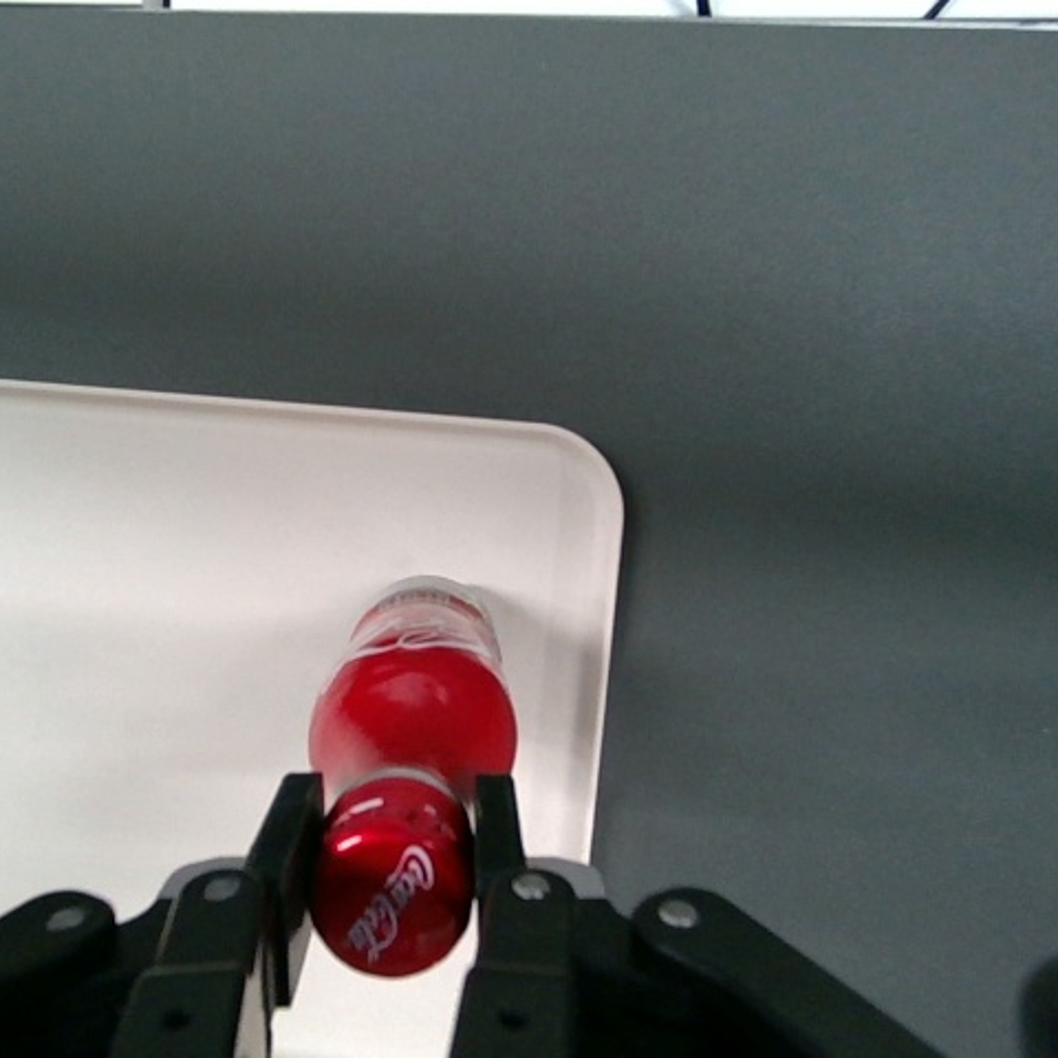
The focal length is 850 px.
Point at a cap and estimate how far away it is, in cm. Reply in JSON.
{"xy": [393, 882], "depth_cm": 13.0}
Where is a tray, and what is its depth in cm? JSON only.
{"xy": [40, 618], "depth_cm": 35.3}
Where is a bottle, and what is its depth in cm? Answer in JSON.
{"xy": [413, 717], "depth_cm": 17.8}
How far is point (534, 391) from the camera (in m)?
0.336
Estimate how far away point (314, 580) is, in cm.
34.2
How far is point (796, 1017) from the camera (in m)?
0.083
